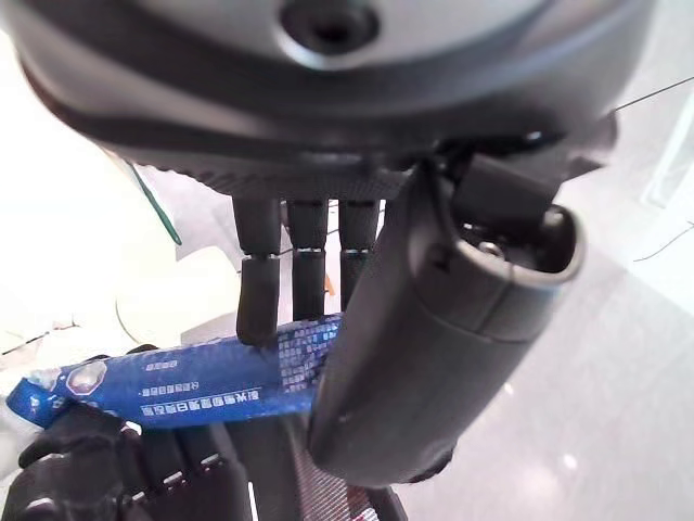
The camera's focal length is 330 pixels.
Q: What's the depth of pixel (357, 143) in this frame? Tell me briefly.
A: The depth is 5.1 cm.
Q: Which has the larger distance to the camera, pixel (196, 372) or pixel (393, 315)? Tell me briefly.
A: Pixel (196, 372), it's more distant.
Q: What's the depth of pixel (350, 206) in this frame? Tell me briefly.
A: Somewhere near 13.4 cm.
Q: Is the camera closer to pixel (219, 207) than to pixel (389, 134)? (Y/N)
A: N
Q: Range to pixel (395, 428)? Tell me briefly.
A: Maybe 7.3 cm.
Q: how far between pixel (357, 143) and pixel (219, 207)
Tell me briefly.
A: ~73.4 cm
